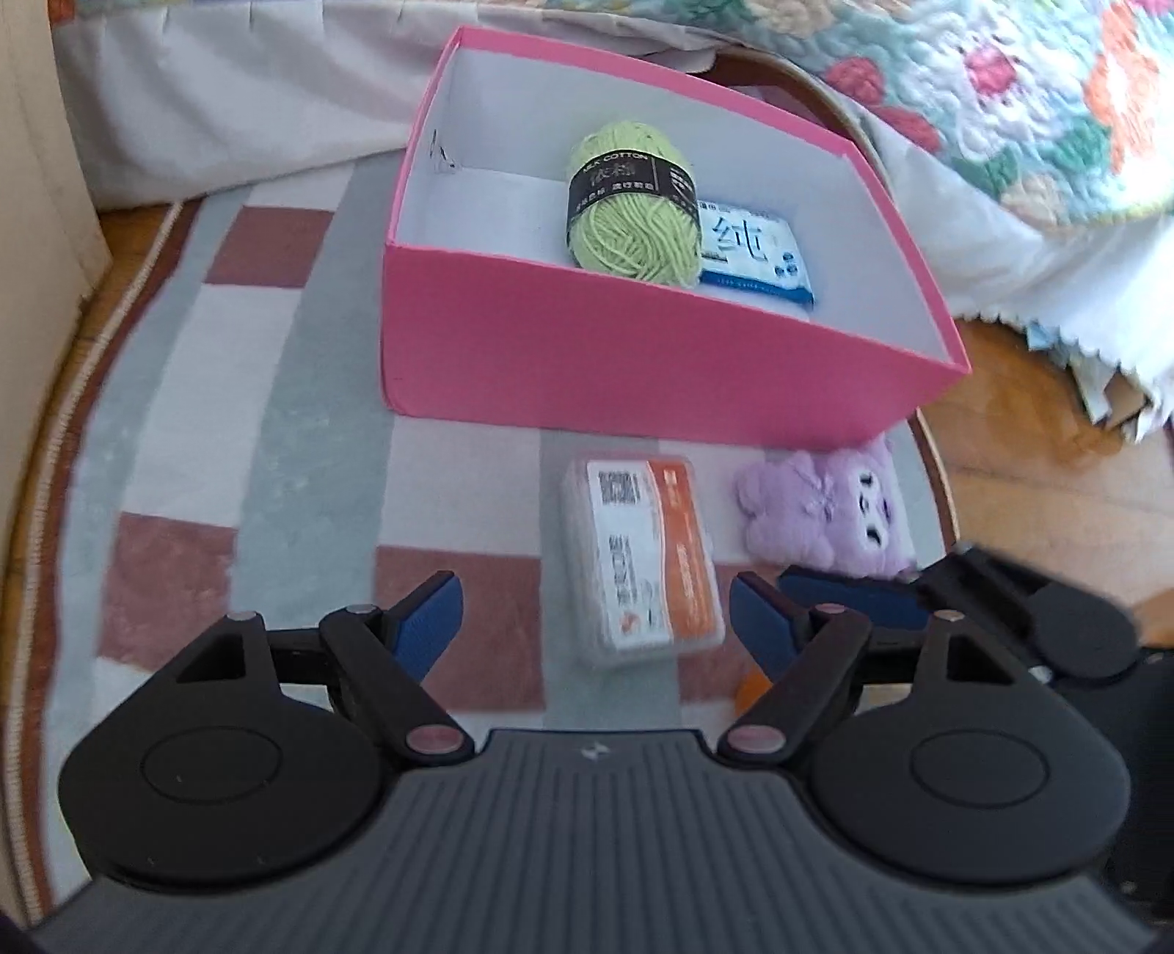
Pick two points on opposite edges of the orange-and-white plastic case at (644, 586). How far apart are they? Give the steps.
Physical span ≈ 8.3 cm
Edge pixels: (624, 459), (656, 658)
Span in the image = √((656 - 624)² + (658 - 459)²) = 202 px
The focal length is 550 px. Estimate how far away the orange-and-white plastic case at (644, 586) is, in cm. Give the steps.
Distance = focal length × physical span / span in the image = 550 × 8.3 / 202 = 22.6 cm
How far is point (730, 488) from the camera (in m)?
0.280
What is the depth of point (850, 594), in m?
0.155
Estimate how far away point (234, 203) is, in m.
0.262
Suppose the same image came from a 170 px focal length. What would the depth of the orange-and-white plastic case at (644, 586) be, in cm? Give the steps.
Distance = focal length × physical span / span in the image = 170 × 8.3 / 202 = 7.0 cm
